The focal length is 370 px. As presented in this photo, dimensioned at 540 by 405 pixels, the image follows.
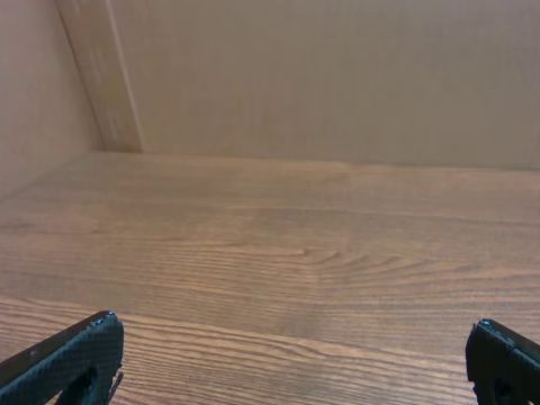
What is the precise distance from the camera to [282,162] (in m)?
0.628

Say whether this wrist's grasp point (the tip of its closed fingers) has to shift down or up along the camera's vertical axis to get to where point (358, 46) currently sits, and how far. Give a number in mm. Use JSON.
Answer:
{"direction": "up", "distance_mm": 261}

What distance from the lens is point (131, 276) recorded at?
0.392m

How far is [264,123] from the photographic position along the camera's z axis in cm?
61.9

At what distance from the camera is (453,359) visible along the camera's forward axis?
27.2 centimetres

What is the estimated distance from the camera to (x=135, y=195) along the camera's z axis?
1.826ft

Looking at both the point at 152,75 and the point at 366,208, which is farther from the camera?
the point at 152,75

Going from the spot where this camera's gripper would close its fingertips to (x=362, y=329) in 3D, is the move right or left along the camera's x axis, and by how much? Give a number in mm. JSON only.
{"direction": "right", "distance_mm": 73}

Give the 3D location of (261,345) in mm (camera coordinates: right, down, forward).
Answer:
(-6, 118, 300)

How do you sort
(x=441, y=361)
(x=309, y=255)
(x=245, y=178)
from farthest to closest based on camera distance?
(x=245, y=178)
(x=309, y=255)
(x=441, y=361)

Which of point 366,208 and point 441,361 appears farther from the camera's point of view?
point 366,208

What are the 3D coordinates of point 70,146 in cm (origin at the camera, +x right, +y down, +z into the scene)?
(-36.1, -10.1, 69.1)

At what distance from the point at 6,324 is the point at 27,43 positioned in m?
0.453

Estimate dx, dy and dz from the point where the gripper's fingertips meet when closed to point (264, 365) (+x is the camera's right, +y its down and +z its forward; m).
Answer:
(-0.010, 0.092, 0.189)

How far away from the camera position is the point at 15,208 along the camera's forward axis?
1.797 feet

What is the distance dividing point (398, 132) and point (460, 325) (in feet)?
1.146

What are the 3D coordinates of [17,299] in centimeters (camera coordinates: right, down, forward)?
(-24.6, 9.5, 37.3)

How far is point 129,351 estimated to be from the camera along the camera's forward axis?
307mm

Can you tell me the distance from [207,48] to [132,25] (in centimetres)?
12.7

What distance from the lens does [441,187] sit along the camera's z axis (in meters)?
0.513

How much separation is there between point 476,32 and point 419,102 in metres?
0.117

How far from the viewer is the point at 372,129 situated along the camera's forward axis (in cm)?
57.8

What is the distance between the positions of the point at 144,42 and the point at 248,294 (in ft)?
1.515

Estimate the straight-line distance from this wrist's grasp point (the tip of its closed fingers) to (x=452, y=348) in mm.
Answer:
246

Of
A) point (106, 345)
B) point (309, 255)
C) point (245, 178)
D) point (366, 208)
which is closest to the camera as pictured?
point (106, 345)

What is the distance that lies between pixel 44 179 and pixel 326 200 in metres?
0.473

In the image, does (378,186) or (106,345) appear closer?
(106,345)
